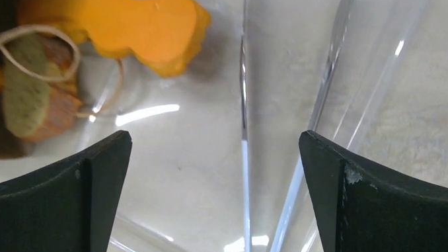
Question: How far is it from the fingertips to the tray at (197, 169) (centimeters)? No need to be exact. Answer in JSON.
Answer: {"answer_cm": 15}

